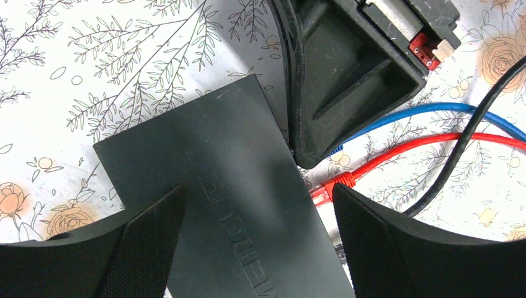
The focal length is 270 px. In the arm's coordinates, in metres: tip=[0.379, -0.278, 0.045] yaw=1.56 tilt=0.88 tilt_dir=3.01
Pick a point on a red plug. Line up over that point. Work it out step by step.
Red plug: at (322, 192)
Going straight down, the gripper lands at: (258, 183)
Error right in the image ≈ 0.043 m
Error up in the image ≈ -0.008 m
Image right, in the arm's axes = (cos(yaw), sin(yaw)) = (cos(1.56), sin(1.56)) = (0.011, 1.000)
Image up, in the arm's axes = (-sin(yaw), cos(yaw)) = (-1.000, 0.011)
Move = error right × image right + error up × image up = 0.043 × (0.011, 1.000) + (-0.008) × (-1.000, 0.011) = (0.008, 0.043) m
Target = tip + move = (0.379, -0.278) + (0.008, 0.043) = (0.387, -0.235) m
Length of the move = √(0.008² + 0.043²) = 0.044 m
Already lined up (within 0.02 m)? 0.044 ≥ 0.02, so no
